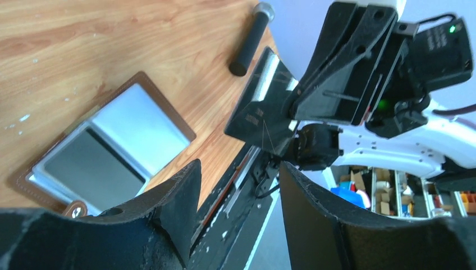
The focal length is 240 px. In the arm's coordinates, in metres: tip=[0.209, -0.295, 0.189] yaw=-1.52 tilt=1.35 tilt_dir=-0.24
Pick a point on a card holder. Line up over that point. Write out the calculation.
Card holder: pixel (20, 184)
Where the gripper would land: (109, 184)
Gap right in the image ≈ -0.067 m
Gap up in the image ≈ -0.006 m
Image right, in the arm's axes = (cos(yaw), sin(yaw)) = (cos(-1.52), sin(-1.52)) = (0.051, -0.999)
Image up, in the arm's axes = (-sin(yaw), cos(yaw)) = (0.999, 0.051)
Move = gap right × image right + gap up × image up = -0.067 × (0.051, -0.999) + (-0.006) × (0.999, 0.051) = (-0.009, 0.067) m
Target = tip + move = (0.209, -0.295) + (-0.009, 0.067) = (0.200, -0.228) m
Distance to move = √((-0.009)² + 0.067²) = 0.068 m
Lined up already (within 0.02 m)? 0.068 ≥ 0.02, so no
